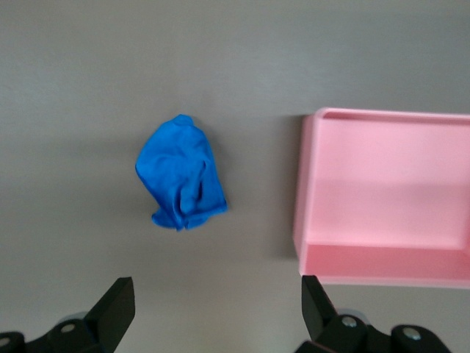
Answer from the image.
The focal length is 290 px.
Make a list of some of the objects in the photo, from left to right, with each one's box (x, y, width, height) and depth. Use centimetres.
1. blue cloth: [135, 115, 93, 116], 44.5 cm
2. pink plastic bin: [294, 108, 176, 180], 47.7 cm

